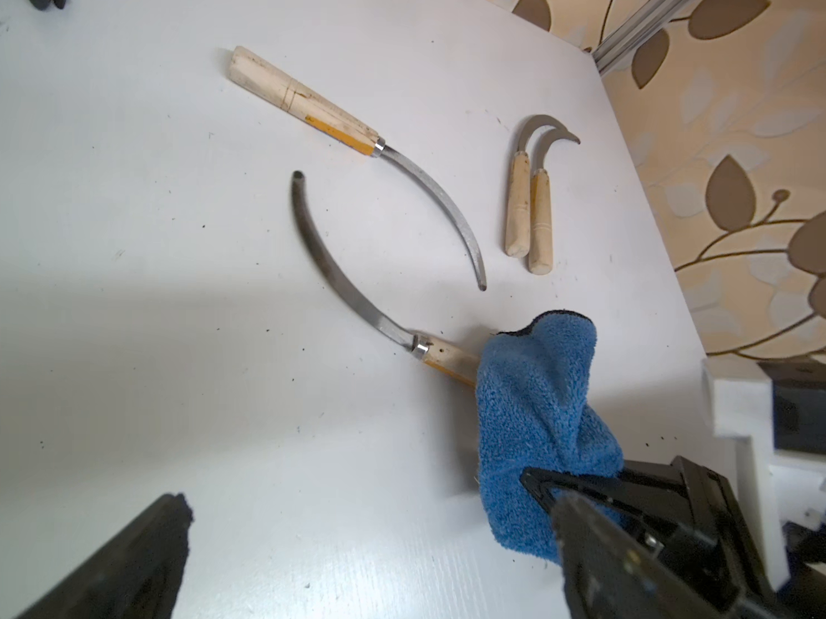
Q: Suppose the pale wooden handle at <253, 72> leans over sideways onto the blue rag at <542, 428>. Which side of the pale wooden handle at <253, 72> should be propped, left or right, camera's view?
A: Right.
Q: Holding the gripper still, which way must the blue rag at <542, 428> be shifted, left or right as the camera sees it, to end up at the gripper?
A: Left.
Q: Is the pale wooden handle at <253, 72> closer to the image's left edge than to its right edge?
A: Yes.
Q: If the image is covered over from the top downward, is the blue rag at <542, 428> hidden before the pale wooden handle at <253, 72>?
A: No.
